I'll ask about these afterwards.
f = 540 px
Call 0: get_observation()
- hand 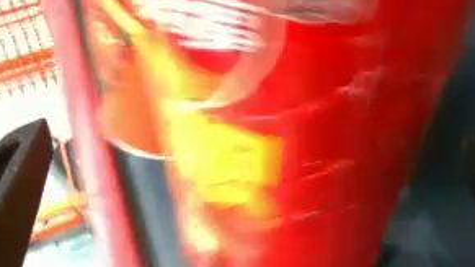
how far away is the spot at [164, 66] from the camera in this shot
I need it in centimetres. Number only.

9.7

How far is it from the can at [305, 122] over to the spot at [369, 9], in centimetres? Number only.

2.4

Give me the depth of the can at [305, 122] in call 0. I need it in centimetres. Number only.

9.2

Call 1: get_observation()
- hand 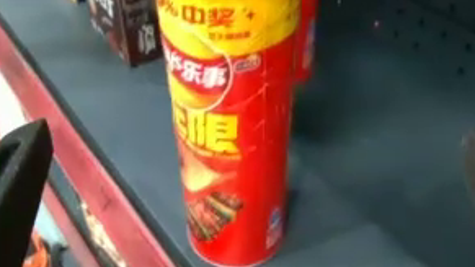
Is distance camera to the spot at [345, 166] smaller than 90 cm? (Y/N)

Y

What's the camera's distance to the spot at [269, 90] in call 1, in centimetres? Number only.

24.4

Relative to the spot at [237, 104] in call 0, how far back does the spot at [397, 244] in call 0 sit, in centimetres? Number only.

14.8

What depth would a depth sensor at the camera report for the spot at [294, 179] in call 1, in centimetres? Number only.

40.4

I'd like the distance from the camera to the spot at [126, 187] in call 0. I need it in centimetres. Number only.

26.0

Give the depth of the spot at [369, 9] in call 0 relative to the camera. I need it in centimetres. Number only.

7.5

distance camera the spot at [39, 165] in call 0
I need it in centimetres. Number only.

11.3

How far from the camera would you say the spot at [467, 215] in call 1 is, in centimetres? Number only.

37.7

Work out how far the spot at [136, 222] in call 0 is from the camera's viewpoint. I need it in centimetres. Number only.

24.6

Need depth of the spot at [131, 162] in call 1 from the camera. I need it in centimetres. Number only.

41.6

